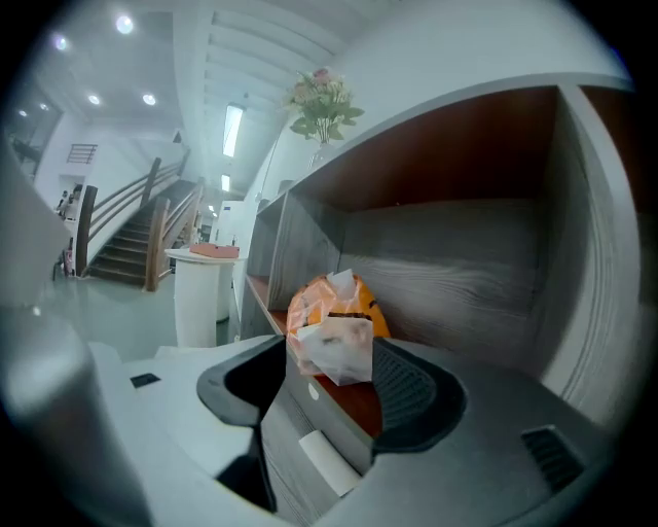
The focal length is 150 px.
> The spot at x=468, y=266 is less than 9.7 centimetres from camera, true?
No
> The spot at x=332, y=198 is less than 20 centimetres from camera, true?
No
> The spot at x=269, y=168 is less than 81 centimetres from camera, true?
No
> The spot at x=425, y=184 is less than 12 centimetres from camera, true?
No
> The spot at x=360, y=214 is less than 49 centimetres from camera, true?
Yes
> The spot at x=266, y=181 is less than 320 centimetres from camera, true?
Yes
